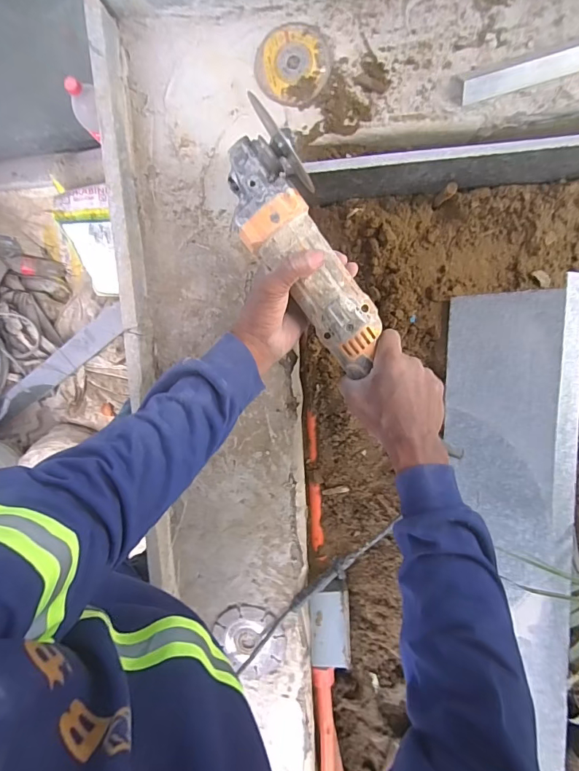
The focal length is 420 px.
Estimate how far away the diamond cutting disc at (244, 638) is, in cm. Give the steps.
Opposite edges: (232, 604), (273, 673)
Real size ≈ 11.0 cm
Apparent size = sqrt((273 - 232)^2 + (673 - 604)^2) = 80 px
Distance = focal length * real size / apparent size = 420 * 11.0 / 80 = 57.8 cm
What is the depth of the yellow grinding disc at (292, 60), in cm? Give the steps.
Opposite edges: (292, 22), (292, 107)
Real size ≈ 9.9 cm
Apparent size = 107 - 22 = 85 px
Distance = focal length * real size / apparent size = 420 * 9.9 / 85 = 48.9 cm
